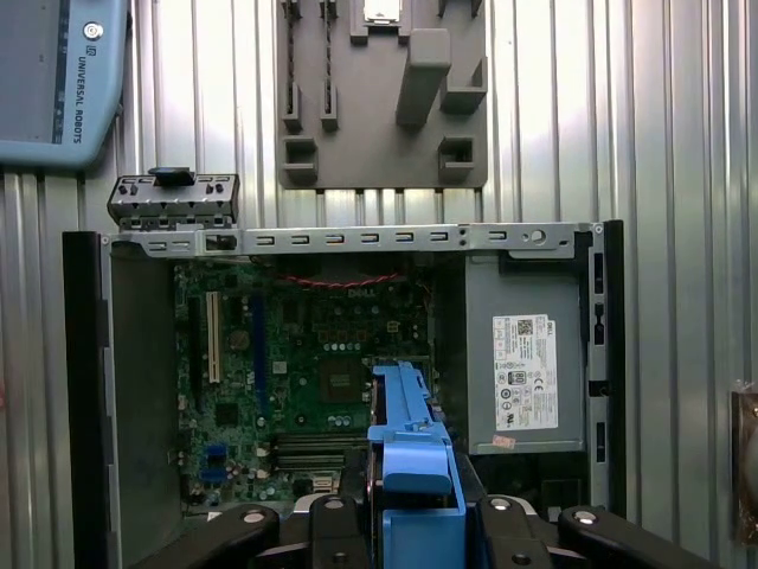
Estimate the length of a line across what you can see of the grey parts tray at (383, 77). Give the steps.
True size ≈ 19.5 cm
Edge pixels: (280, 94), (486, 94)
Size in pixels = 486 − 280 = 206 px
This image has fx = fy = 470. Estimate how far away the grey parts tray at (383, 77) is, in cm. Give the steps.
Depth = focal length × true size / size in pixels = 470 × 19.5 / 206 = 44.5 cm
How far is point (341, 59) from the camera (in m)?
0.462
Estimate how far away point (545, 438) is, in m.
0.316
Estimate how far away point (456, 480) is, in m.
0.124
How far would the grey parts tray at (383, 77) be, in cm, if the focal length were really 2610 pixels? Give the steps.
Depth = focal length × true size / size in pixels = 2610 × 19.5 / 206 = 247.1 cm
